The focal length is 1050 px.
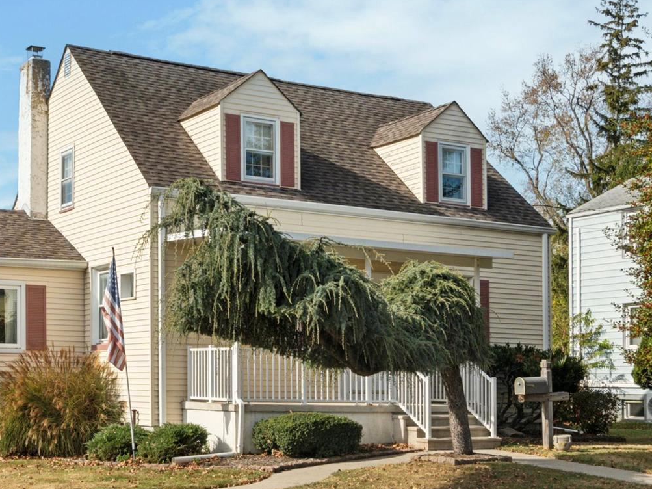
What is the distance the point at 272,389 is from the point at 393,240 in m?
4.47

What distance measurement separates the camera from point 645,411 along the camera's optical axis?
3101 cm

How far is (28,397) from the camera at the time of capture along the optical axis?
17595 millimetres

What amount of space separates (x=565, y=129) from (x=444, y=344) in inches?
1226

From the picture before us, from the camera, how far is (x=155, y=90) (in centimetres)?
2168

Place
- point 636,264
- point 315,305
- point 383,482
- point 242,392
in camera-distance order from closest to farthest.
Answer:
1. point 315,305
2. point 383,482
3. point 242,392
4. point 636,264

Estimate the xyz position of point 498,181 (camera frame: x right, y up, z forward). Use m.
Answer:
(4.06, 1.48, 25.22)

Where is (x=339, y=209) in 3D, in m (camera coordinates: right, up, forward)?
(0.24, 0.69, 20.47)

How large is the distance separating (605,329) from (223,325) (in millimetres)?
22629

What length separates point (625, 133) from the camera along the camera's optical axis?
1982 centimetres

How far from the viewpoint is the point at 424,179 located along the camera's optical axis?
22630mm

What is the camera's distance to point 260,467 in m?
15.2

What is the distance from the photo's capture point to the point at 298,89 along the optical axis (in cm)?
2457

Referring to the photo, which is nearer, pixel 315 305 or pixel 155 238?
pixel 315 305

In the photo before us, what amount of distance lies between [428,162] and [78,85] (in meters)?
7.58

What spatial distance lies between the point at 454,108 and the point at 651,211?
617 centimetres

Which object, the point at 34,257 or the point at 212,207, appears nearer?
the point at 212,207

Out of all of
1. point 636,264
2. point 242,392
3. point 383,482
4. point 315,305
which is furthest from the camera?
point 636,264

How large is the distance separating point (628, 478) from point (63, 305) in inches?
443

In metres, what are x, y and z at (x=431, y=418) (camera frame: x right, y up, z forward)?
(1.80, -2.99, 18.21)

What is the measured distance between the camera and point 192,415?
18.5 m

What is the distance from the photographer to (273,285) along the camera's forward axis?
1173cm

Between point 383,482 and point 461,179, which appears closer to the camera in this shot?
point 383,482
